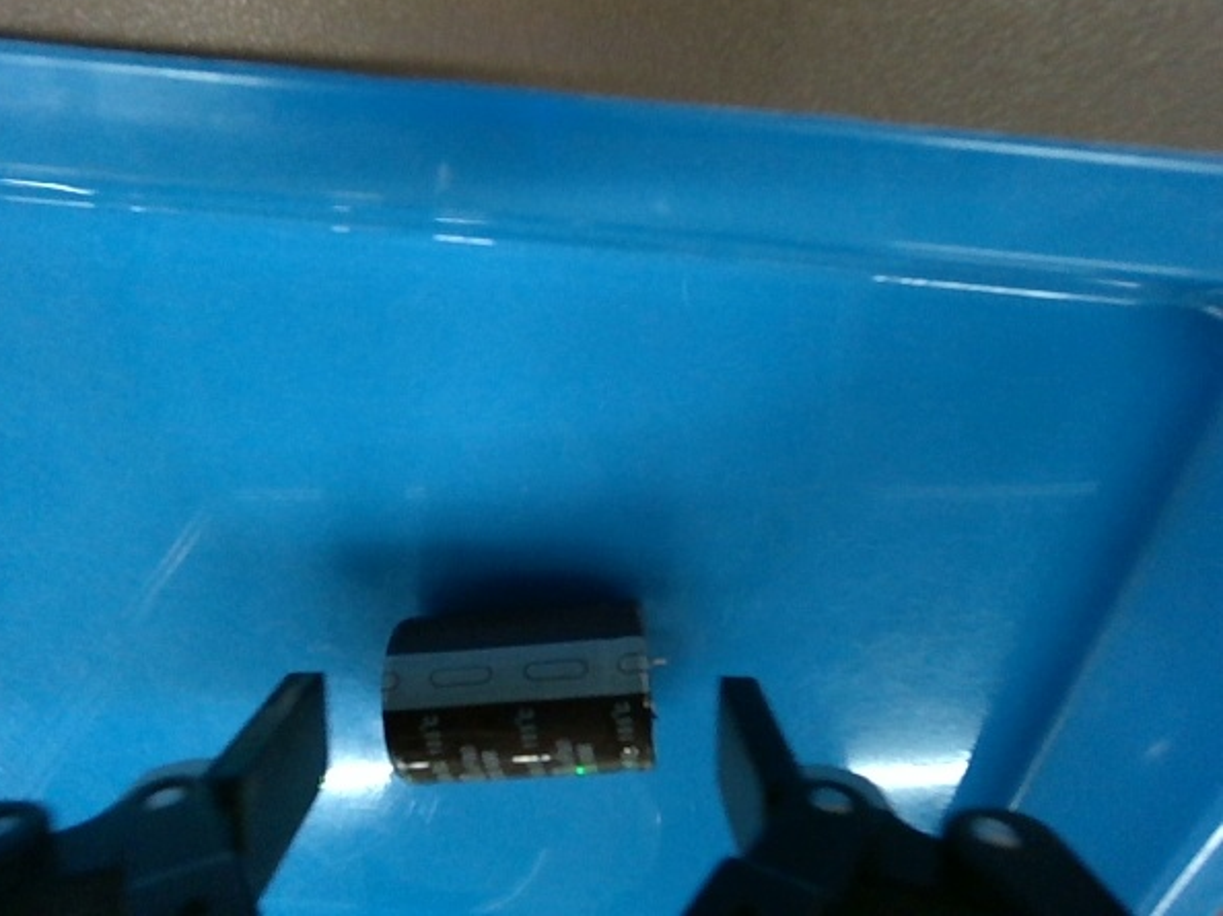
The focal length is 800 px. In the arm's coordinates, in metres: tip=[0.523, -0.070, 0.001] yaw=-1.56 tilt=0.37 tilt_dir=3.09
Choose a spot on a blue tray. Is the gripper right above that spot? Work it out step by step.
Blue tray: pixel (526, 340)
Where the gripper would land: (522, 707)
Gap right in the picture ≈ 0.005 m
Gap up in the picture ≈ 0.084 m
Picture right, in the arm's axes = (cos(yaw), sin(yaw)) = (cos(-1.56), sin(-1.56)) = (0.011, -1.000)
Picture up, in the arm's axes = (-sin(yaw), cos(yaw)) = (1.000, 0.011)
Move = gap right × picture right + gap up × picture up = 0.005 × (0.011, -1.000) + 0.084 × (1.000, 0.011) = (0.084, -0.004) m
Target = tip + move = (0.523, -0.070) + (0.084, -0.004) = (0.607, -0.074) m
Distance to move = √(0.084² + (-0.004)²) = 0.084 m
Lined up (within 0.02 m)? 0.084 ≥ 0.02, so no
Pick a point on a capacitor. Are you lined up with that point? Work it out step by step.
Capacitor: pixel (521, 702)
Where the gripper would land: (522, 707)
Gap right in the picture ≈ 0.003 m
Gap up in the picture ≈ 0.028 m
Picture right, in the arm's axes = (cos(yaw), sin(yaw)) = (cos(-1.56), sin(-1.56)) = (0.011, -1.000)
Picture up, in the arm's axes = (-sin(yaw), cos(yaw)) = (1.000, 0.011)
Move = gap right × picture right + gap up × picture up = 0.003 × (0.011, -1.000) + 0.028 × (1.000, 0.011) = (0.028, -0.003) m
Target = tip + move = (0.523, -0.070) + (0.028, -0.003) = (0.551, -0.073) m
Distance to move = √(0.028² + (-0.003)²) = 0.028 m
Lined up (within 0.02 m)? 0.028 ≥ 0.02, so no
